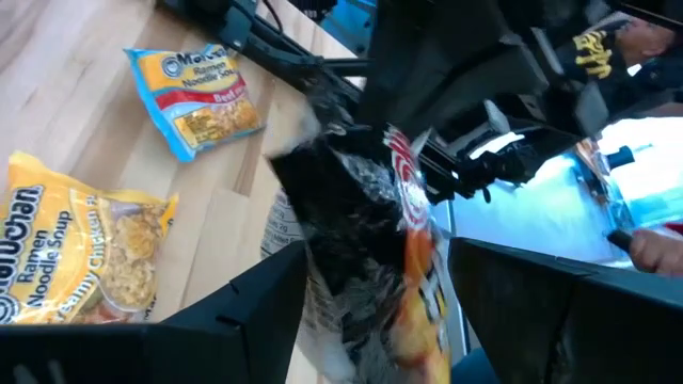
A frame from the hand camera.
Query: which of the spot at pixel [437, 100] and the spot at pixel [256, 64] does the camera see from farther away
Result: spot at pixel [256, 64]
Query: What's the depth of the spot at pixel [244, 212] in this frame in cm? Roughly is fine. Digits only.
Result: 41
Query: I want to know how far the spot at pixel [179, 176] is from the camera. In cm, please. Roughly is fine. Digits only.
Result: 37
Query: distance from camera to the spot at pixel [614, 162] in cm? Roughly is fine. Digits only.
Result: 386
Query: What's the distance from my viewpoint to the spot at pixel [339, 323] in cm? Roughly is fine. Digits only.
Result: 11
